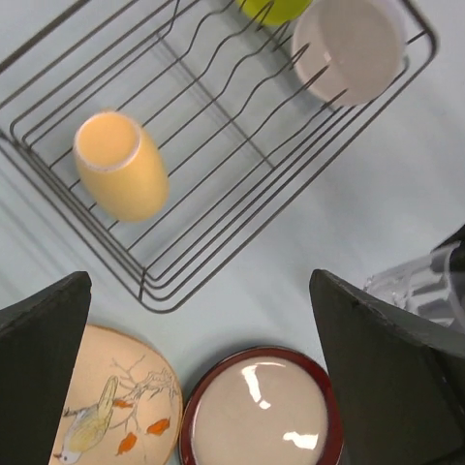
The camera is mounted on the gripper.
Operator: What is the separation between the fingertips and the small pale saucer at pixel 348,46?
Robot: 14.6 inches
